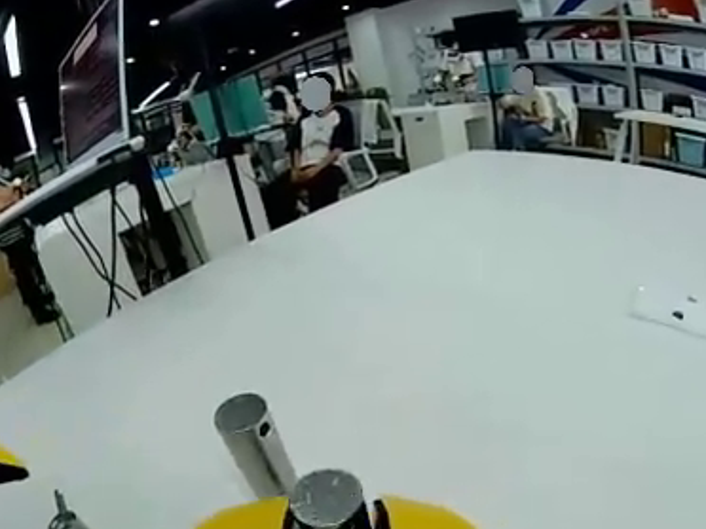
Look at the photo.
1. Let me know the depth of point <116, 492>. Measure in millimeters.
The depth is 167 mm.
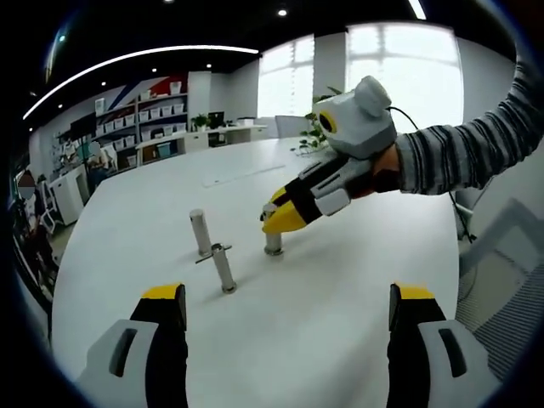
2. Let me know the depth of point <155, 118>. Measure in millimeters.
The depth is 3393 mm.
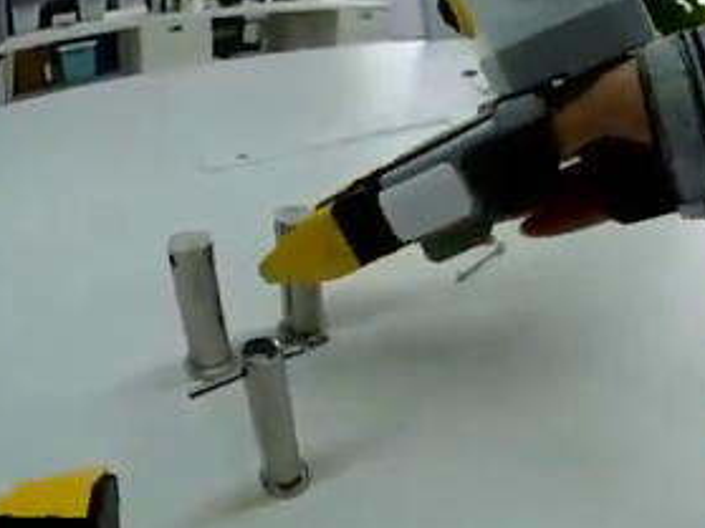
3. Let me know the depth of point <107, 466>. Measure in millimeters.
The depth is 188 mm.
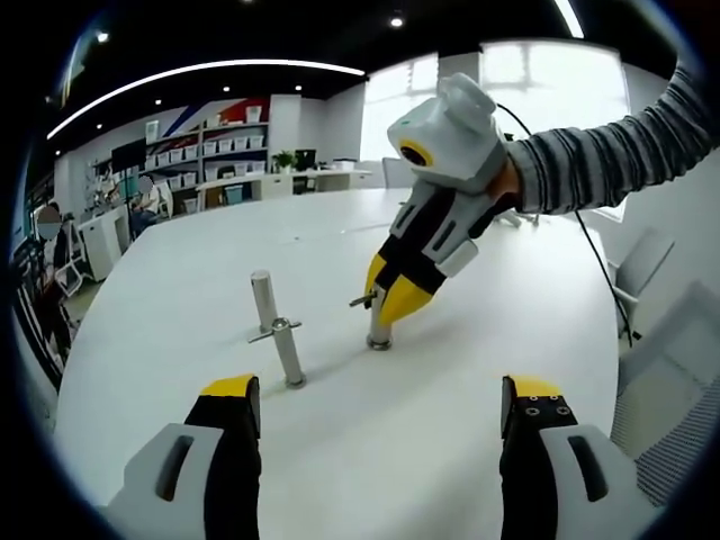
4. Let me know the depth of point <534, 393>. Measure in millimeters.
The depth is 81 mm.
